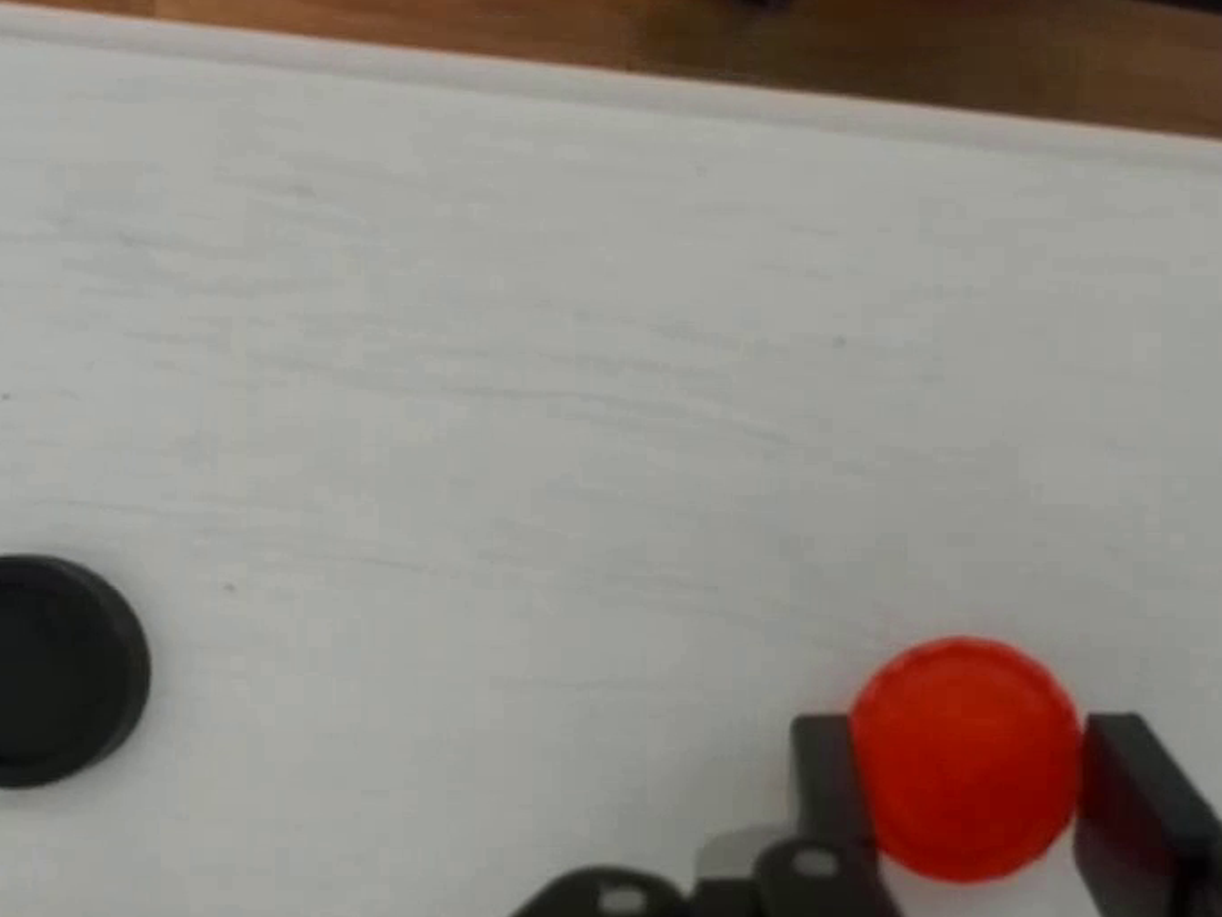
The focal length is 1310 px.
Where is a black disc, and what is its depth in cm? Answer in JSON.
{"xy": [18, 671], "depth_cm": 17.8}
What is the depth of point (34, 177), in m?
0.178
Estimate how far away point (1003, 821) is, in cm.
17.3
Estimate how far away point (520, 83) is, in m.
0.178
